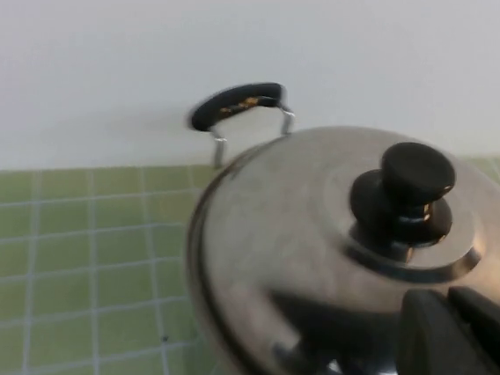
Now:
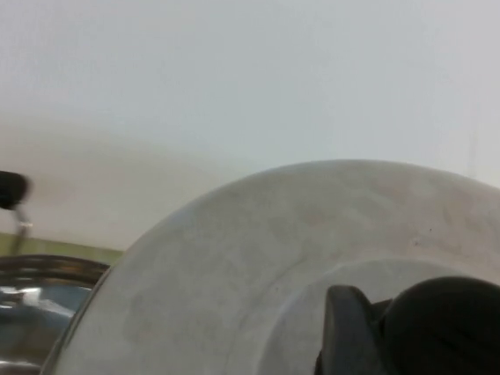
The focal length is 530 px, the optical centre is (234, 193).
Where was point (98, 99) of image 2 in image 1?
[325, 26]
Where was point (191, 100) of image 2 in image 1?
[400, 3]
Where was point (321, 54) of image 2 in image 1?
out of view
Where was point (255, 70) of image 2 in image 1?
out of view
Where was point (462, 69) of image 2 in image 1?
out of view
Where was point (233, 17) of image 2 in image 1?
out of view
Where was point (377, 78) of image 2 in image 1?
out of view
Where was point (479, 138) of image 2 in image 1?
out of view
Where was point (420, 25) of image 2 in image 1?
out of view
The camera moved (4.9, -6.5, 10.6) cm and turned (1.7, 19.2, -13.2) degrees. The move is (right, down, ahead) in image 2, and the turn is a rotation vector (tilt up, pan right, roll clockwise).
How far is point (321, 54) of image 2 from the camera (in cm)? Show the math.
Match in image 1: out of view, so can't triangulate
Estimated depth ≈ 40.0 cm
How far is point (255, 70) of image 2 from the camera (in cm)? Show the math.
Match in image 1: out of view, so can't triangulate
Estimated depth ≈ 40.0 cm
